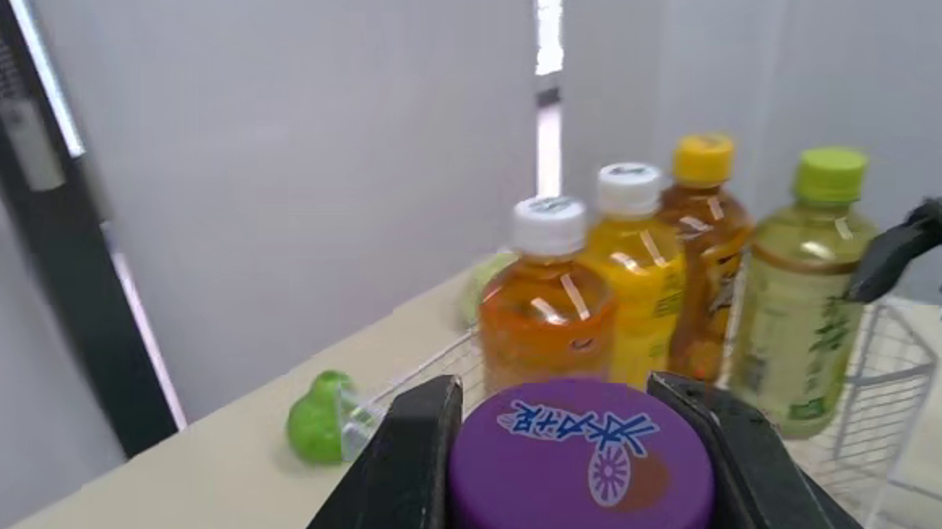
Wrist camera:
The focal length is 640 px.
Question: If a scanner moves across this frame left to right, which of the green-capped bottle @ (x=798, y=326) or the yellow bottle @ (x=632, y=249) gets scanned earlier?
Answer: The yellow bottle.

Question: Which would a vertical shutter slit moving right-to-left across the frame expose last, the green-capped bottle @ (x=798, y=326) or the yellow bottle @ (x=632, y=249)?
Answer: The yellow bottle.

